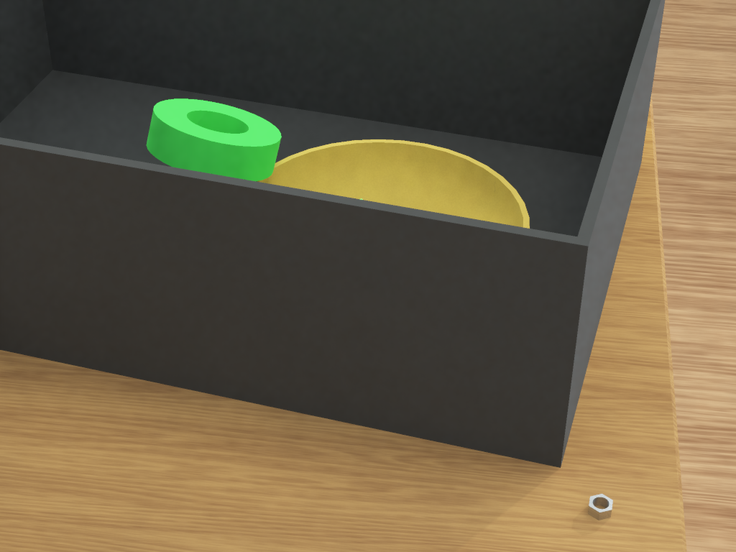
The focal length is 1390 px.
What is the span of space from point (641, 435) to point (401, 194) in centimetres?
19.6

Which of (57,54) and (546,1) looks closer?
(546,1)

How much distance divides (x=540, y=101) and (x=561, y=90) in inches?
0.59

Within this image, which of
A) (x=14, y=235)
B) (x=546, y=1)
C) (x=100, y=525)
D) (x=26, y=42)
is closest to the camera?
(x=100, y=525)

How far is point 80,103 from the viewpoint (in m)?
0.85

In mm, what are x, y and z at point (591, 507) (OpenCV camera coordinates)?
(94, 97, 583)

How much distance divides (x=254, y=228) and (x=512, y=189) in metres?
0.17

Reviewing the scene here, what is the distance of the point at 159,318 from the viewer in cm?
62.6

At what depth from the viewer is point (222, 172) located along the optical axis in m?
0.68

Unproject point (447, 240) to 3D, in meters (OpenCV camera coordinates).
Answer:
(0.032, -0.014, 0.554)

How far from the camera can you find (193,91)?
0.86m

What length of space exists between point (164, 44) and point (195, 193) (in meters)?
0.30

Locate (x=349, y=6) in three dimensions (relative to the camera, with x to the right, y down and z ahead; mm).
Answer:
(-11, -155, 797)

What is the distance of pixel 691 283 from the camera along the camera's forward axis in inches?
86.44

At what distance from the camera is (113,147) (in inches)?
31.96

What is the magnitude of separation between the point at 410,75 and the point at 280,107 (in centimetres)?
8.8

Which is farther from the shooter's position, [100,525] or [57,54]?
[57,54]

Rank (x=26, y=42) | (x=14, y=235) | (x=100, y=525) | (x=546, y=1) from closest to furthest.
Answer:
(x=100, y=525) → (x=14, y=235) → (x=546, y=1) → (x=26, y=42)

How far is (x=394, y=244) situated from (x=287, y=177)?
6.93 inches

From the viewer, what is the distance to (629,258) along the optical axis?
2.402 ft

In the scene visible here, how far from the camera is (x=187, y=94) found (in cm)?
86.2

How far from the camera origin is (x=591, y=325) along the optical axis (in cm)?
63.6
